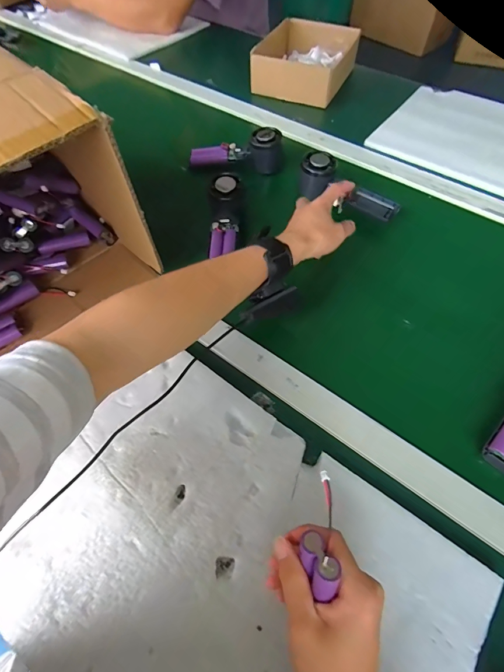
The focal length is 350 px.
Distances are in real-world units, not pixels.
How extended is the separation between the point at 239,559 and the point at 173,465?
0.345 feet

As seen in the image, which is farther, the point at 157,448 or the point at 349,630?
the point at 157,448

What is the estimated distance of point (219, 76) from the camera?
3.413ft

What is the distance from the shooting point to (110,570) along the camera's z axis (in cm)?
30.5

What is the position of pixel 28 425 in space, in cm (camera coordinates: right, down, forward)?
(-12.3, 4.9, 19.2)

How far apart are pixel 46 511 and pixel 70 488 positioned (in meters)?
0.027

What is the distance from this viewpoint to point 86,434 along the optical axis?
1.196ft

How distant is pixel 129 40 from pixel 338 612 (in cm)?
119.7

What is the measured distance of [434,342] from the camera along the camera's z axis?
0.618 metres

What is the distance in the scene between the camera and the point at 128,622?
285 millimetres

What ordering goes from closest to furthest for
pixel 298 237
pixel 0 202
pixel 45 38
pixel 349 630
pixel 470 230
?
pixel 349 630 < pixel 298 237 < pixel 0 202 < pixel 470 230 < pixel 45 38

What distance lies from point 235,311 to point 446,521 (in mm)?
293

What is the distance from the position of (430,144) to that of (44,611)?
0.858 m

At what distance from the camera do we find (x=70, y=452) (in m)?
0.355

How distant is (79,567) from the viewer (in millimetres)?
307

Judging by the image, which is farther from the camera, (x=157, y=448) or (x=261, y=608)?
(x=157, y=448)

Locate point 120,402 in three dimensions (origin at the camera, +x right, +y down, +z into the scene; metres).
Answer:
(-0.145, 0.073, 0.383)

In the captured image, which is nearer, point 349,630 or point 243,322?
point 349,630

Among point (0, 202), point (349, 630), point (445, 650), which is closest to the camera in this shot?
point (349, 630)

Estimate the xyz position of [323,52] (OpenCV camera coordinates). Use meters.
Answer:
(0.161, -0.640, 0.787)

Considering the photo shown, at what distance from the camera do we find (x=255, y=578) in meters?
0.304

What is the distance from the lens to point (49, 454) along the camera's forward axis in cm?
21.5

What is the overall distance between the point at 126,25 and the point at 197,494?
1.130 metres
